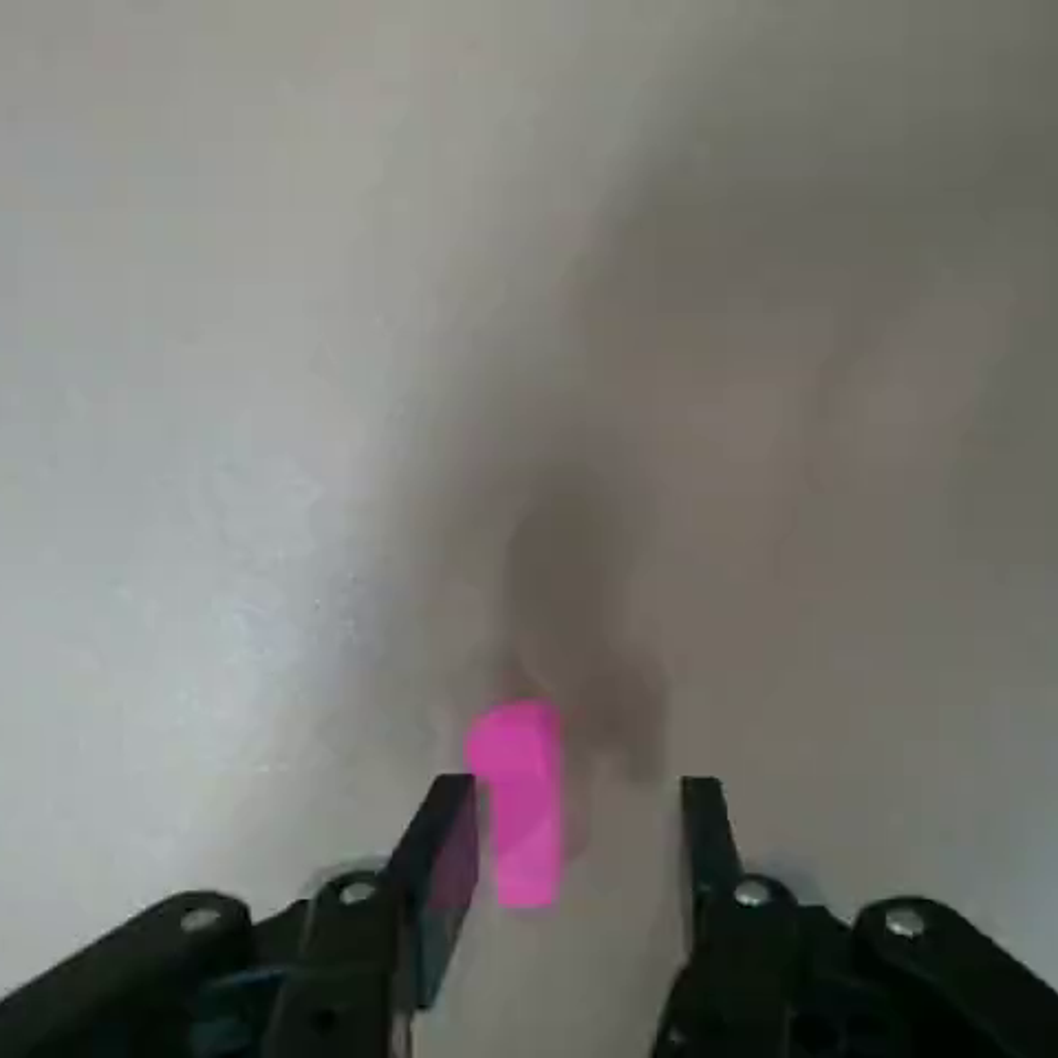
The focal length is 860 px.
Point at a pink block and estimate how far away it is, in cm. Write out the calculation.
Location: (516, 739)
Endpoints: (512, 704), (517, 907)
Span in the image = sqrt((517 - 512)^2 + (907 - 704)^2) = 203 px
True span: about 3.8 cm
Distance = focal length * true span / span in the image = 860 * 3.8 / 203 = 16.1 cm
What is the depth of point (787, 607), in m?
0.16
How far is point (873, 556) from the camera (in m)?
0.16
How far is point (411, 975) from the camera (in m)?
0.11
